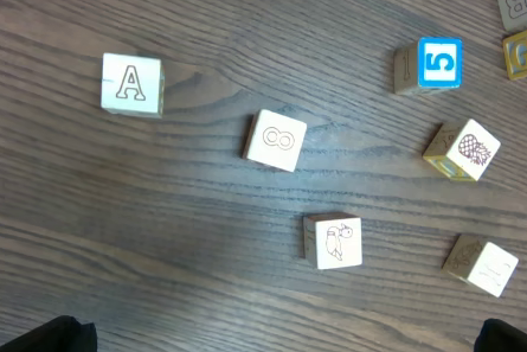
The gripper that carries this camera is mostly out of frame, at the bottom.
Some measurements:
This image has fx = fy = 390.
The straight-line distance between the gripper tips and the owl cube located at column 463, row 148 is 21.2 centimetres.
The TCP must translate sideways to align with the white-faced cube located at column 132, row 74, by 7.6 centimetres left.
In the camera picture, the vertical way to aim at the white-faced cube located at column 132, row 74 is up.
